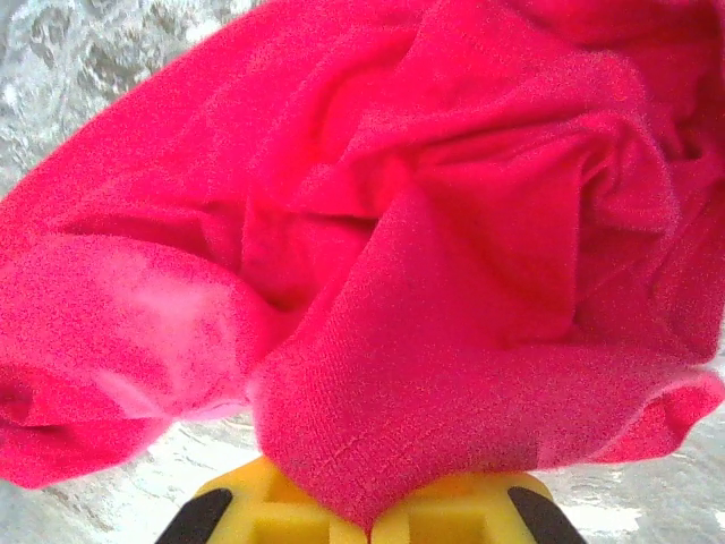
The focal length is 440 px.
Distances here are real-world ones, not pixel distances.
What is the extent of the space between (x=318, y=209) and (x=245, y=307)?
0.216 ft

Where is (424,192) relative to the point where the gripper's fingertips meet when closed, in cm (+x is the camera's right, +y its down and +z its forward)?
(2.6, -7.2, 10.6)

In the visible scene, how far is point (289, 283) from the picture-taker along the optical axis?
0.813 ft

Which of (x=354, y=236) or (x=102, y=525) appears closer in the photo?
(x=354, y=236)

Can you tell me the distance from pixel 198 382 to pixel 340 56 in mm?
203

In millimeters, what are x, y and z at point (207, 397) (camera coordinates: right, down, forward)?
(-92, 73, 259)

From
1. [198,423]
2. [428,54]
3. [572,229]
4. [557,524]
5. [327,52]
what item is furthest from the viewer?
[198,423]

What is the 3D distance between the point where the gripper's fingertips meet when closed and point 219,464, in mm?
243

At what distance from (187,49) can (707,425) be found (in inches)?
14.34

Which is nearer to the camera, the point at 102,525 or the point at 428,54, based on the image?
the point at 428,54

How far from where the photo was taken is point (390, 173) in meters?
0.22

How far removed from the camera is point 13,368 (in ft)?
0.96

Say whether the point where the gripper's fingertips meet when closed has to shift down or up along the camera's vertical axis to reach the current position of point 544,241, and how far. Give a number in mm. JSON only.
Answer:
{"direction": "up", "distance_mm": 48}

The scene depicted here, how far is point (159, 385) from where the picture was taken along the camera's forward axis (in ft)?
0.89

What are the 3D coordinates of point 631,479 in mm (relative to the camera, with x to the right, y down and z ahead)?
(122, 95, 200)

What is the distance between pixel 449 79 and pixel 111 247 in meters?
0.23

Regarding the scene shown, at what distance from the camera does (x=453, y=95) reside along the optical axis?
0.695 feet

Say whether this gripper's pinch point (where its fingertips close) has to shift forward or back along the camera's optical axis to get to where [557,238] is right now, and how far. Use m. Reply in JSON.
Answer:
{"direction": "forward", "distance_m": 0.093}

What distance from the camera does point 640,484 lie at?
0.20 m

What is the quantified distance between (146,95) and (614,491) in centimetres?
34.6

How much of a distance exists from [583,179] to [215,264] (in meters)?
0.20

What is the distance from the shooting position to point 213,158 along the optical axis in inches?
11.00

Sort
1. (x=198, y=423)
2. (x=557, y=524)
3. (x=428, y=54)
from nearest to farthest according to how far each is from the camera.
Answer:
(x=557, y=524), (x=428, y=54), (x=198, y=423)

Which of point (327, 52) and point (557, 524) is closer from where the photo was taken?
point (557, 524)

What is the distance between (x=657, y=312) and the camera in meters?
0.20

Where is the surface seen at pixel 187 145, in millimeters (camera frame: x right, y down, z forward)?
(-115, -83, 286)

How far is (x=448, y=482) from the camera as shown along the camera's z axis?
0.237ft
